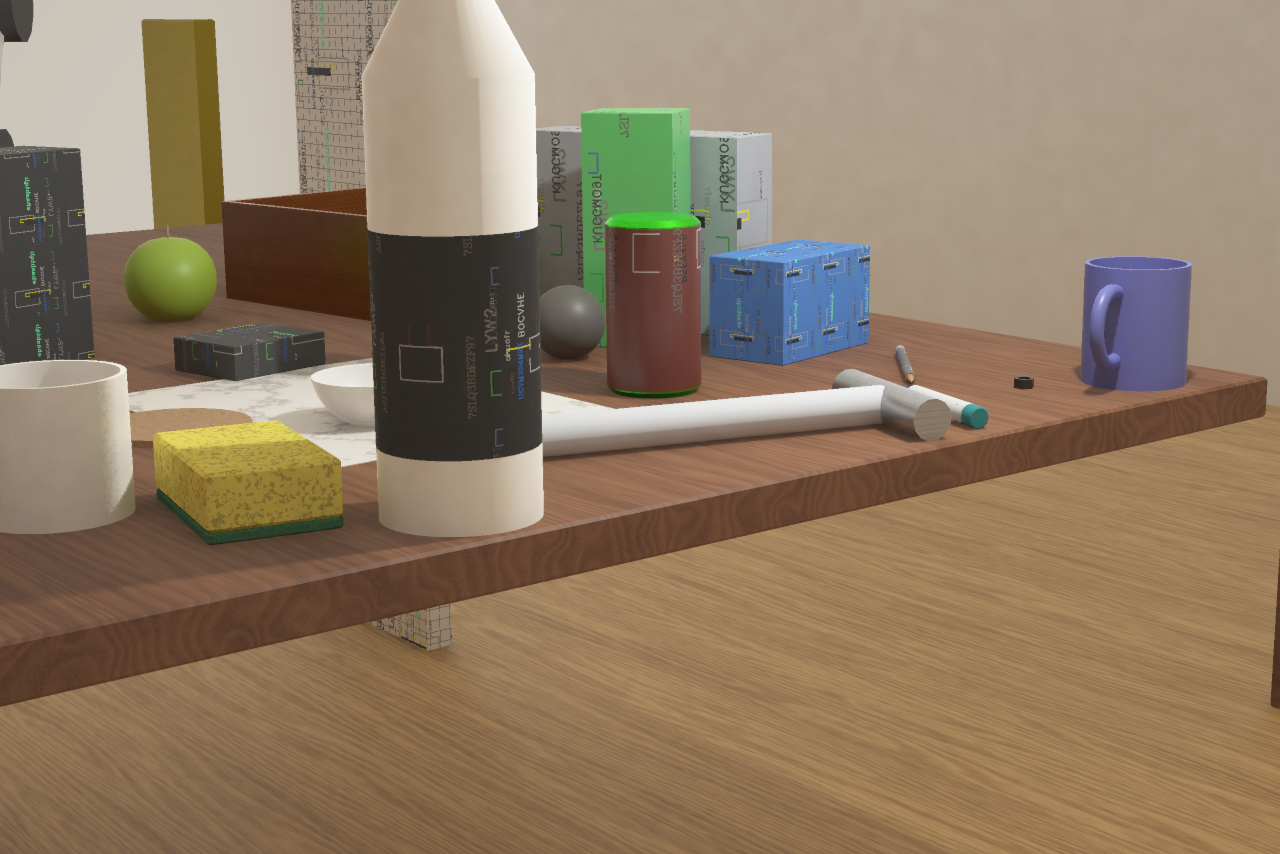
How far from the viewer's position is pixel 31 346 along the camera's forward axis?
1.491m

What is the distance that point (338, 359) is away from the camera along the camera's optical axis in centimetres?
152.6

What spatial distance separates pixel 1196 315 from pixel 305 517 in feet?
12.508

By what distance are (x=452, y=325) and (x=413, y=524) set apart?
107mm

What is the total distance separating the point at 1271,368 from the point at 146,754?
2863 millimetres

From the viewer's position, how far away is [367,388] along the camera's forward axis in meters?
1.253

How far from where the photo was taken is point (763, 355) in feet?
4.889

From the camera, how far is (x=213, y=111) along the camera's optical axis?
4117mm

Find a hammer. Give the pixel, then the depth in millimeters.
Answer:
[749,417], 1227 millimeters

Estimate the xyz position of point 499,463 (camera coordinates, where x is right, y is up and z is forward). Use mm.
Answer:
(-72, -19, 1020)

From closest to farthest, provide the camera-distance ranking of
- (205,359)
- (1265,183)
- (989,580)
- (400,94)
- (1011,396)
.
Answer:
1. (400,94)
2. (1011,396)
3. (205,359)
4. (989,580)
5. (1265,183)

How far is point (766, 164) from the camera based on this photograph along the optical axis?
1.609m

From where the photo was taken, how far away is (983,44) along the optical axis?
16.129ft

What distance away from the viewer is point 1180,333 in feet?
4.514

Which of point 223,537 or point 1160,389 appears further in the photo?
point 1160,389

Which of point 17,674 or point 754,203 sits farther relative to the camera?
point 754,203

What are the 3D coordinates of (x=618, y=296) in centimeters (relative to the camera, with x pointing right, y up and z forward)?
(-1.5, 8.9, 135.8)

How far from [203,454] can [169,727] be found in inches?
62.04

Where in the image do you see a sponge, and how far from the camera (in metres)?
(248, 481), 1.012 metres
